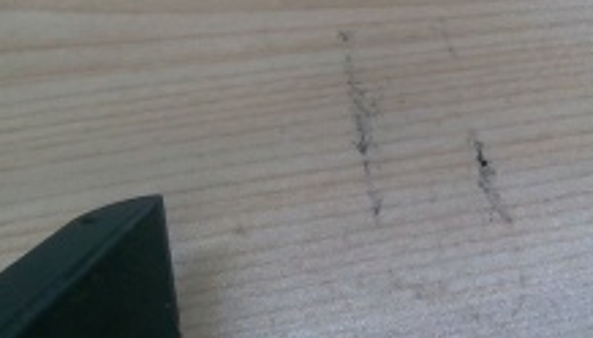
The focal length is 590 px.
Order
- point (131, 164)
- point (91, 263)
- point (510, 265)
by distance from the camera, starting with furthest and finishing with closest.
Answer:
1. point (131, 164)
2. point (510, 265)
3. point (91, 263)

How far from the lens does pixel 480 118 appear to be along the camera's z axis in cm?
11.2

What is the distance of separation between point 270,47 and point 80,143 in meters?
0.04

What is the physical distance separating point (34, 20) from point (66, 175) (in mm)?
41

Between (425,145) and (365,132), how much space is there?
12 millimetres

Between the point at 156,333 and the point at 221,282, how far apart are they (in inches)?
0.76

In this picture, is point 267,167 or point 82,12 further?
point 82,12

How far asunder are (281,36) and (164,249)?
58 millimetres

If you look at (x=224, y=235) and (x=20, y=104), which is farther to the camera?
(x=20, y=104)

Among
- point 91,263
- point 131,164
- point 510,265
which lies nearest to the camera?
point 91,263

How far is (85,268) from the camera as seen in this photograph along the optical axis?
0.07 meters

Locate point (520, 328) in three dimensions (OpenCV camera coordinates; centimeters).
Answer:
(3.7, 2.6, 9.3)

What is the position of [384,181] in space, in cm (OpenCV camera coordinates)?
(1.7, 0.2, 10.9)

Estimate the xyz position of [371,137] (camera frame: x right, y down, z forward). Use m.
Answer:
(0.015, -0.006, 0.113)

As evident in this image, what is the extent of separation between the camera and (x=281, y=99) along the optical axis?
0.12 metres

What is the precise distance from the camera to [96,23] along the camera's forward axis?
0.447 ft

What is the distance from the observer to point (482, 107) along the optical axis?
0.11 m

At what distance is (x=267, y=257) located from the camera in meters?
0.11

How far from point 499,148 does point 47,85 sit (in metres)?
0.09

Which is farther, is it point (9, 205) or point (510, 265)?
point (9, 205)

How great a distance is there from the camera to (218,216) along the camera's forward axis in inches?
4.36

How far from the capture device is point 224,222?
110 millimetres

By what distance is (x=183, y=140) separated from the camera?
119 mm
